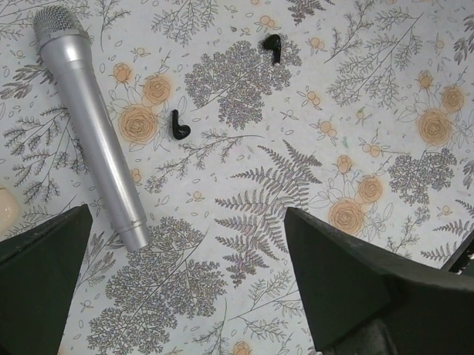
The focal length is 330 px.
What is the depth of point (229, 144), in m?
0.34
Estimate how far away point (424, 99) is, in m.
0.37
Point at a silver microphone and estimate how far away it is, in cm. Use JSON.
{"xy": [62, 38], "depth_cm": 29.1}
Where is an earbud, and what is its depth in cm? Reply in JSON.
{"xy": [181, 130], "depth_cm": 33.2}
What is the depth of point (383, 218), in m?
0.35
